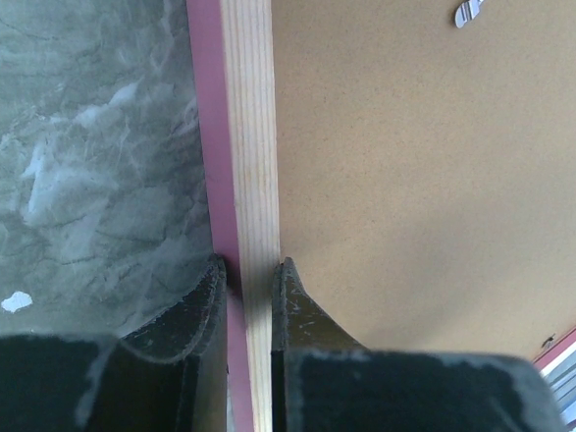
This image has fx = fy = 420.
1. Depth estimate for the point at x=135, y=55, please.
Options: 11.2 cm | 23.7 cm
11.2 cm
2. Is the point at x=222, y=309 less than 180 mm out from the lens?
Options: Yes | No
Yes
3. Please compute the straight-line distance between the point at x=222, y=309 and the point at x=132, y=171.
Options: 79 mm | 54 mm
54 mm
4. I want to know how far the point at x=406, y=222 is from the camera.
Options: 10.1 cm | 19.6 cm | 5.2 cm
19.6 cm
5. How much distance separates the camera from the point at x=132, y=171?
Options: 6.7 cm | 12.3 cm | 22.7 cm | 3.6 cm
12.3 cm
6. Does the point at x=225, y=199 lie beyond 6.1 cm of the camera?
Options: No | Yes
Yes
